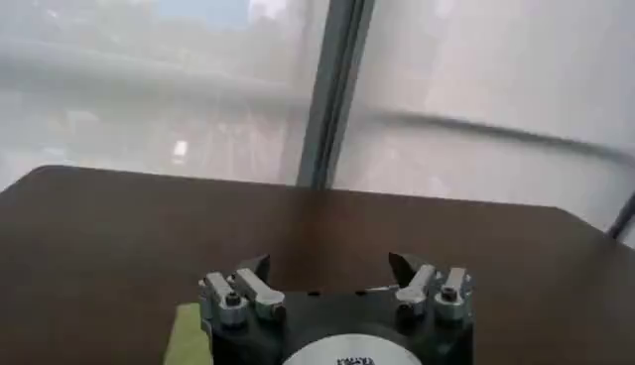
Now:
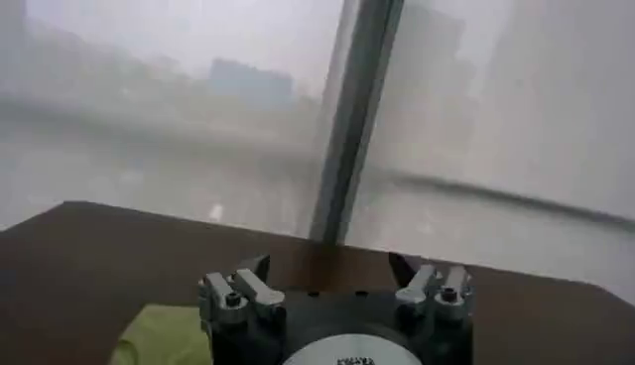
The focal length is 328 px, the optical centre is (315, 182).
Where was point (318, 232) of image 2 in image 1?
[306, 175]
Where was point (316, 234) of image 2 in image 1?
[303, 177]
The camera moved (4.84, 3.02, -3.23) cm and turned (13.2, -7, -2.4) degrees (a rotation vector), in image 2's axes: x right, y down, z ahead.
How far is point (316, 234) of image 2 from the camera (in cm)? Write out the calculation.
Same point in image 1: (303, 177)
Lens distortion: small
Without the rotation = (303, 177) rotated by (-13.2, 7, 2.4) degrees = (342, 254)
Parallax in x = 342 − 316 = 26 px
Pixels from centre = 342 − 315 = 27 px
Depth = (focal length × move right − pixels from centre × move ahead) / parallax = (328 × 4.84 − 27 × (-3.23)) / 26 = (1587.52 − (-87.21)) / 26 = 1674.73 / 26 = 64.4 cm
